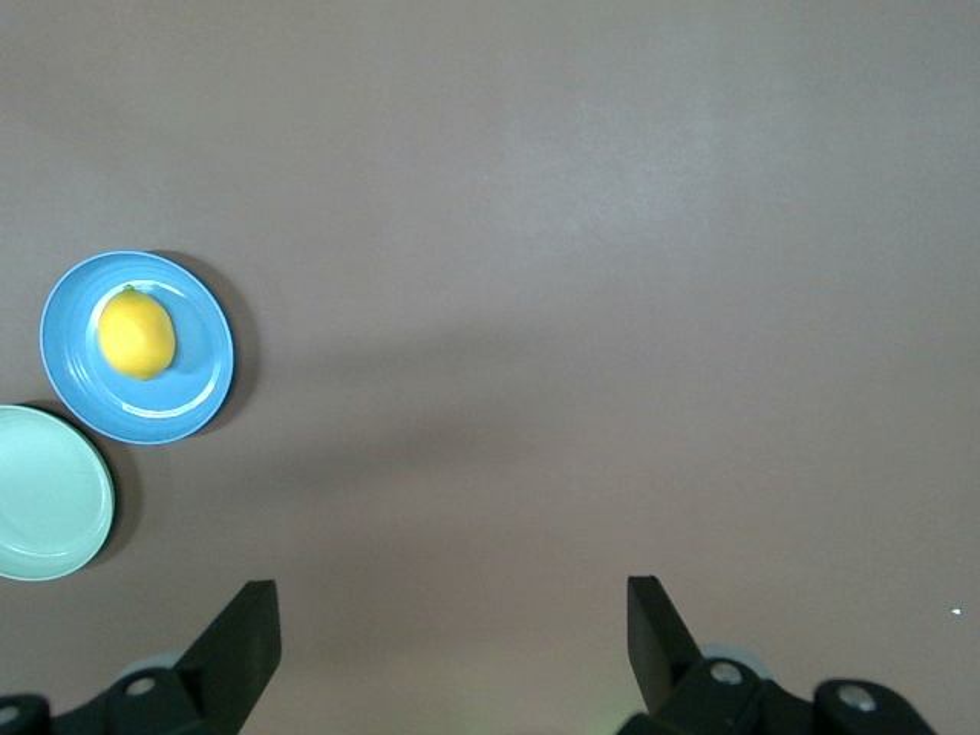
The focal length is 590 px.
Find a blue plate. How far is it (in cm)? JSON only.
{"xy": [161, 409], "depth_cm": 61.2}
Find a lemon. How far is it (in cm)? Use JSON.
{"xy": [138, 343], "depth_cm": 55.0}
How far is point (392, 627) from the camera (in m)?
0.663
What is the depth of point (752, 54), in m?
0.537
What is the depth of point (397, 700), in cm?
68.1
